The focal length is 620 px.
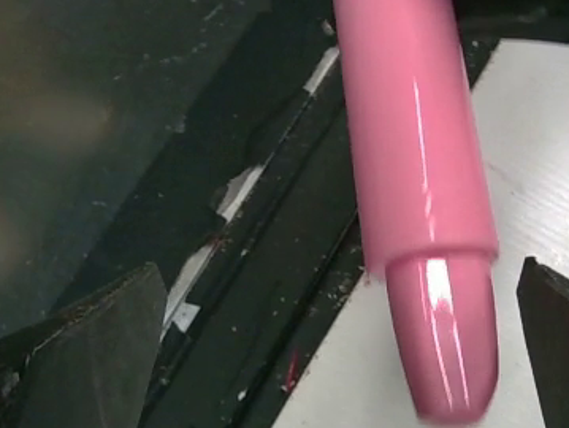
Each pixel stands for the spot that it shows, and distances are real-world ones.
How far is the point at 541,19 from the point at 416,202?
0.238 feet

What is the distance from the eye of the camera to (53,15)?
0.44 metres

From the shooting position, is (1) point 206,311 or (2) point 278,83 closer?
(1) point 206,311

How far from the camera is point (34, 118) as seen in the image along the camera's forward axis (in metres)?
0.41

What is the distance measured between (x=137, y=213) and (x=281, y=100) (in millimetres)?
112

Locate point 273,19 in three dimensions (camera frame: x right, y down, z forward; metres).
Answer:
(-0.007, -0.129, 0.416)

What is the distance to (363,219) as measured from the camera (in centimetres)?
14.4

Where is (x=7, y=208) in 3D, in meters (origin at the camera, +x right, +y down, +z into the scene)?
(-0.165, -0.004, 0.396)

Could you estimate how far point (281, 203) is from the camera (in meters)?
0.38

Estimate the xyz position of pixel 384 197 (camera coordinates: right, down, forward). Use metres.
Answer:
(0.023, -0.004, 0.139)

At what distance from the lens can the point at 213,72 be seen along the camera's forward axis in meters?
0.41

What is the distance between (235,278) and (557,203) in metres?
0.20

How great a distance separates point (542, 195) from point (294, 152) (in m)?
0.15

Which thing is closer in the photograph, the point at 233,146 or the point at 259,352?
the point at 259,352

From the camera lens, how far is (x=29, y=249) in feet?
1.27

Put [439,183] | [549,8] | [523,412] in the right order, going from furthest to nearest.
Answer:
[523,412]
[549,8]
[439,183]

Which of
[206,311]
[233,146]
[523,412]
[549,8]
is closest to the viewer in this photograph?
[549,8]

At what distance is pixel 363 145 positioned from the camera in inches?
5.81

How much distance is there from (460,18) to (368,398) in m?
0.23

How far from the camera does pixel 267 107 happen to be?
397mm

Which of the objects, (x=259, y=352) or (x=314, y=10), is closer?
(x=259, y=352)

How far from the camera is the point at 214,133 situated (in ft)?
1.30

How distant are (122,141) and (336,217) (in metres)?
0.14
